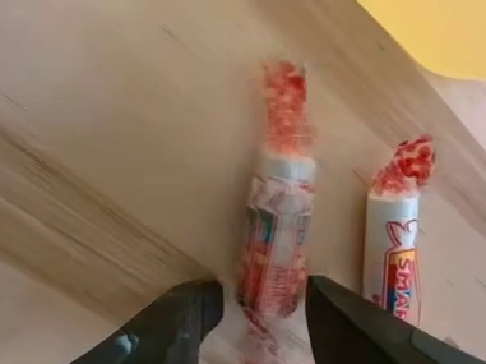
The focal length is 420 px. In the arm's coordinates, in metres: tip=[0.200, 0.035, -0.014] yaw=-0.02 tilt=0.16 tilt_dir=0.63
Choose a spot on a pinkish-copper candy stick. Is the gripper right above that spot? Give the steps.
Pinkish-copper candy stick: pixel (273, 243)
Spot straight below the gripper: (264, 298)
Offset right in the image ~ 0.001 m
Offset up in the image ~ 0.017 m
Image right, in the arm's axes = (cos(yaw), sin(yaw)) = (cos(-0.02), sin(-0.02)) = (1.000, -0.020)
Image up, in the arm's axes = (-sin(yaw), cos(yaw)) = (0.020, 1.000)
Move = offset right * image right + offset up * image up = 0.001 * (1.000, -0.020) + 0.017 * (0.020, 1.000) = (0.001, 0.017) m
New position = tip + move = (0.200, 0.035) + (0.001, 0.017) = (0.201, 0.052) m
Length of the move = sqrt(0.001**2 + 0.017**2) = 0.017 m
Lined up (within 0.02 m)? 0.017 < 0.02, so yes
